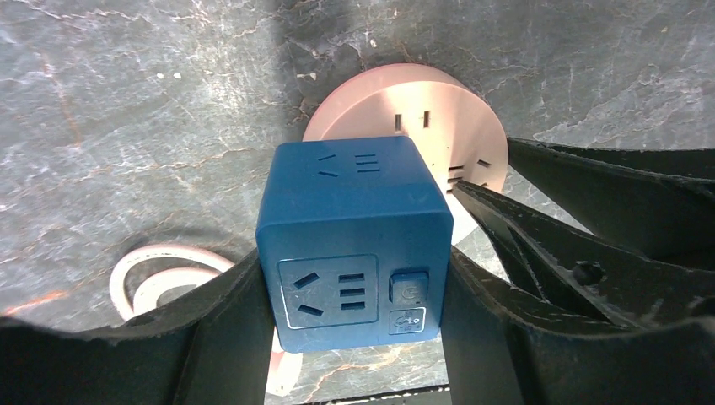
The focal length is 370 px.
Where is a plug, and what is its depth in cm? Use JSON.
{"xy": [353, 229], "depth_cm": 10.6}
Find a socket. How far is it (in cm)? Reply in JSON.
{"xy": [403, 99], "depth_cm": 15.0}
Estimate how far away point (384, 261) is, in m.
0.113
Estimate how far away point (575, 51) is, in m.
0.181
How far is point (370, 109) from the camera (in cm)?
15.0
